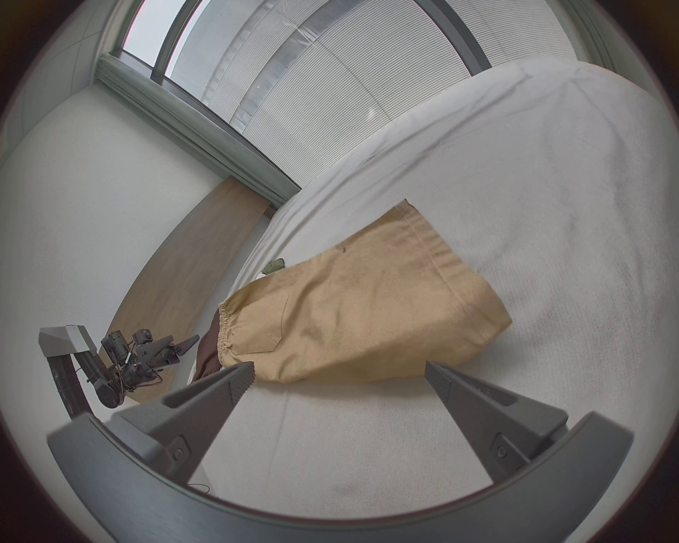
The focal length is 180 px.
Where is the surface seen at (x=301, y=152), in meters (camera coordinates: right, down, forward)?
(-0.256, -0.810, 1.088)

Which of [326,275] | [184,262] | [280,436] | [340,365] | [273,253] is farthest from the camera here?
[184,262]

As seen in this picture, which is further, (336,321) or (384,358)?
(336,321)

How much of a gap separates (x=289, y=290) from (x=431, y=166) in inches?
13.72

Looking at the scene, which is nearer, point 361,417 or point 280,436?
point 361,417

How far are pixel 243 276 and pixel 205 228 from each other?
1.429 feet

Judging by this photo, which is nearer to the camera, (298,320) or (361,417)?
(361,417)

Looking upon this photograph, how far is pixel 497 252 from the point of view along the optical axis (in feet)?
0.44

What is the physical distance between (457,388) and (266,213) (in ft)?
5.02

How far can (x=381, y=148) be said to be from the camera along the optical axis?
54.3cm

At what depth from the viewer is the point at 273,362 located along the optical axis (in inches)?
9.73

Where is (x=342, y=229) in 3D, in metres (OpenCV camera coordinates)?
(0.006, -0.092, 0.386)

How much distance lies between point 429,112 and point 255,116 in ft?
3.58

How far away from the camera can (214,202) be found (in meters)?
1.03

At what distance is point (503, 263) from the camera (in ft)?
0.42

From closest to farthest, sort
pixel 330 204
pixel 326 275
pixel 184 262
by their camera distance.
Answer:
pixel 326 275 < pixel 330 204 < pixel 184 262

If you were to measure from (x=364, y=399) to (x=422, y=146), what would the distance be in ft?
1.57

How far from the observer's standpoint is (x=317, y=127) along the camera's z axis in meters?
0.94

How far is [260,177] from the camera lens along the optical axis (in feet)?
3.76

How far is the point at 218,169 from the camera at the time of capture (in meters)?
1.11

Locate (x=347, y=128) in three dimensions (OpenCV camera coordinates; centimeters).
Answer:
(5.1, -85.0, 90.9)

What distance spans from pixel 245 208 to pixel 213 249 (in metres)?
0.40

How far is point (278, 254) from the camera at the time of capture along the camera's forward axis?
2.086 ft
